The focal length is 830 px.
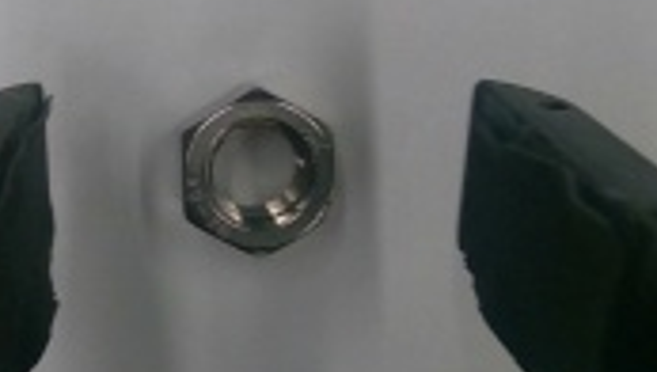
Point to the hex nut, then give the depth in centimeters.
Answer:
(260, 176), 12.5 centimeters

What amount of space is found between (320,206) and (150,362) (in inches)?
1.43

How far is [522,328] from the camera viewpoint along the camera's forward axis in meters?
0.090

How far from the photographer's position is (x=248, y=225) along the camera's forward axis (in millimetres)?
119

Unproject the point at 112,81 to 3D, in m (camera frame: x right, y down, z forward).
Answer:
(-0.032, -0.015, 0.118)

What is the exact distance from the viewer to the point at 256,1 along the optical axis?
0.120 meters

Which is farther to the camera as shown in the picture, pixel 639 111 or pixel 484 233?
pixel 639 111

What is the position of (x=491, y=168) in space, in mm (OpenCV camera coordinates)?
(17, -2, 95)

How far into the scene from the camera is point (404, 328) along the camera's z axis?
135 millimetres

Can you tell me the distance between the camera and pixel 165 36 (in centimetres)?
11.9

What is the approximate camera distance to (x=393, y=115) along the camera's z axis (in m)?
0.128

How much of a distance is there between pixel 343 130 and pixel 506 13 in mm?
30

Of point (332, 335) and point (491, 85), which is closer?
point (491, 85)

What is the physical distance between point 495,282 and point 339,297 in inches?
1.58

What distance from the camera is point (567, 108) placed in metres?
0.095

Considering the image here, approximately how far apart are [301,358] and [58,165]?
48mm

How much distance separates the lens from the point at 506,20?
129 millimetres

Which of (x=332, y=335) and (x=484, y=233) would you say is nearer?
(x=484, y=233)
